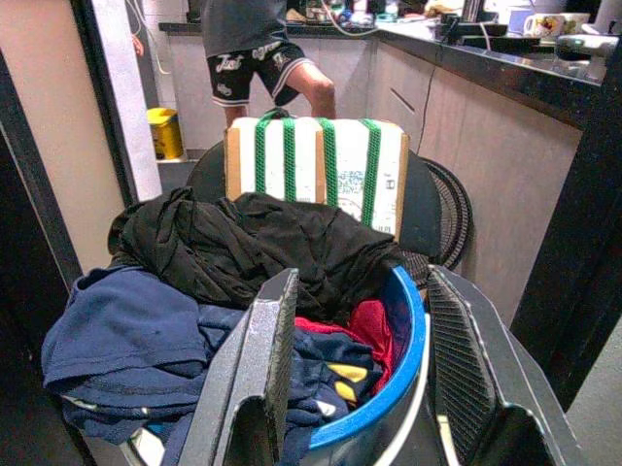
For this image, determine the depth of the black garment at [261, 251]. Report lengths in inches. -> 17.8in
For this image, determine the depth of the surface at [12, 107]. Report lengths in inches. -> 31.3in
For this image, determine the depth of the surface at [276, 23]. Report lengths in inches. -> 52.3in
For this image, determine the depth of the surface at [600, 93]. Report lengths in inches. -> 19.0in
